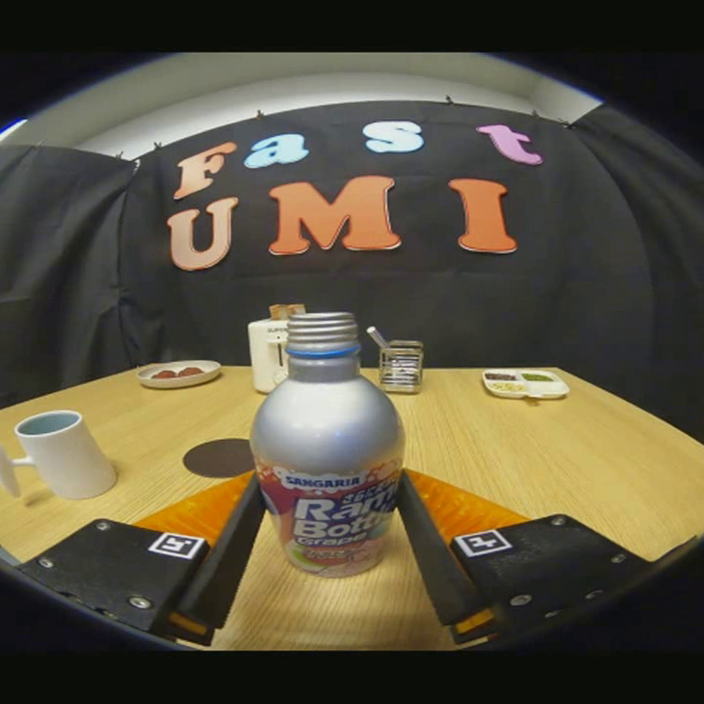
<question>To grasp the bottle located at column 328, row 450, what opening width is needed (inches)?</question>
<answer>~2.3 in.</answer>
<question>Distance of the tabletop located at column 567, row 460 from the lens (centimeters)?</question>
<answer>~24.5 cm.</answer>
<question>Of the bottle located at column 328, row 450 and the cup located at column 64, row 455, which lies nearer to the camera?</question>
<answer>The bottle.</answer>
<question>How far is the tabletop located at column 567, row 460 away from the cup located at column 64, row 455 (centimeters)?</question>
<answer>~47.2 cm.</answer>
